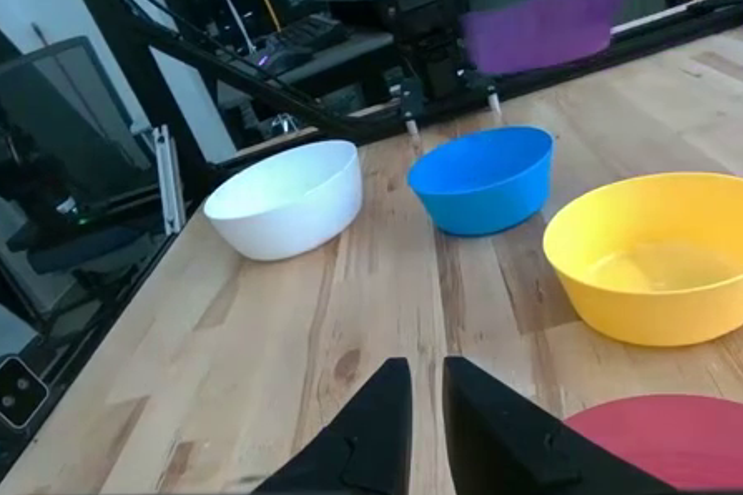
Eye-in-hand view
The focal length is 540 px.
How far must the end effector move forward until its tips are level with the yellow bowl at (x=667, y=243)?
about 9.1 inches
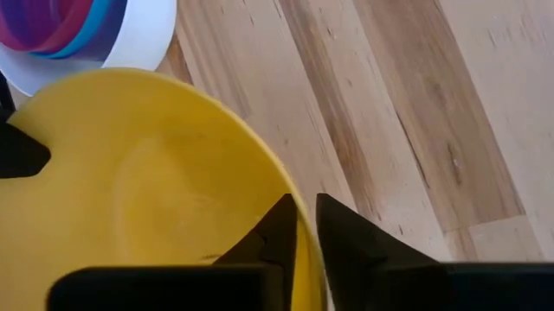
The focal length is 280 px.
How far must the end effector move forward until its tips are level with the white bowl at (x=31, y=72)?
about 4.8 inches
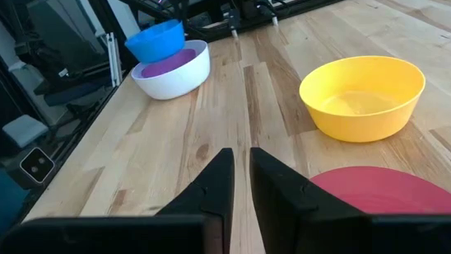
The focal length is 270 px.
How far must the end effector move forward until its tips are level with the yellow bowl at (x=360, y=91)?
about 9.1 inches
